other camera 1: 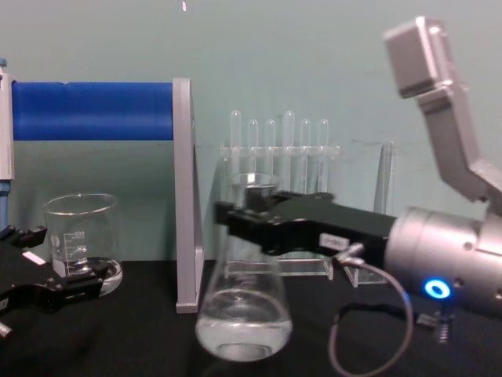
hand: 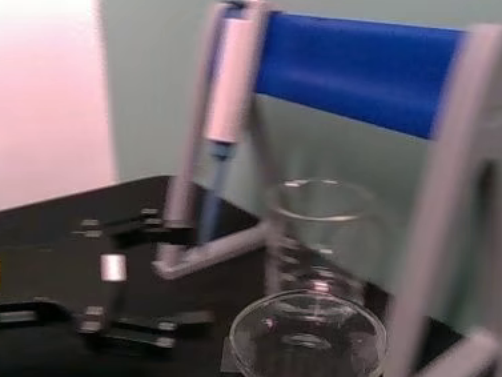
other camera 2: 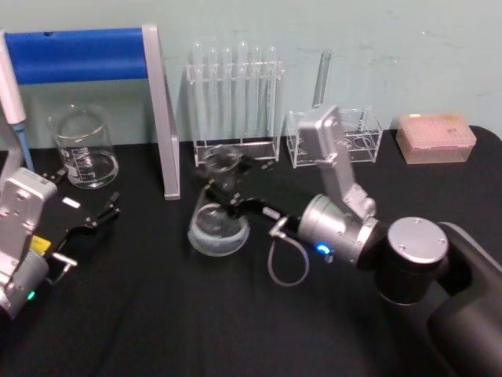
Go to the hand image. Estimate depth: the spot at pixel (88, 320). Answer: 11.6 inches
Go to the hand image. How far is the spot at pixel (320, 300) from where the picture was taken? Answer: 6.8 inches
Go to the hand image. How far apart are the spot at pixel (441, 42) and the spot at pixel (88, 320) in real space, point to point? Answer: 10.3 inches
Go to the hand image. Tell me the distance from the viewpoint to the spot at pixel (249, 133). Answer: 22.0 inches
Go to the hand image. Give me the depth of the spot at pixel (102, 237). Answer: 13.3 inches
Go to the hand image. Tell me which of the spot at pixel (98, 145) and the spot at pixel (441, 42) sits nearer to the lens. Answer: The spot at pixel (441, 42)
